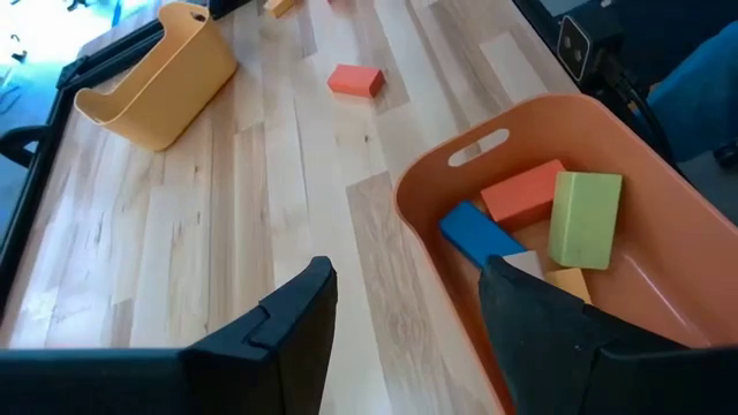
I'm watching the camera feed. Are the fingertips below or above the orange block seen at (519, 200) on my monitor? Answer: Below.
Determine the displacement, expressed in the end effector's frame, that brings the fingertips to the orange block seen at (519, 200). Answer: Right 3.8 inches, down 1.1 inches, forward 6.3 inches.
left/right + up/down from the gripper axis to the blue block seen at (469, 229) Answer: Right 2.4 inches, down 2.0 inches.
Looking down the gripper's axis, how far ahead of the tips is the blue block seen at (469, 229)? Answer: Approx. 6.1 inches.
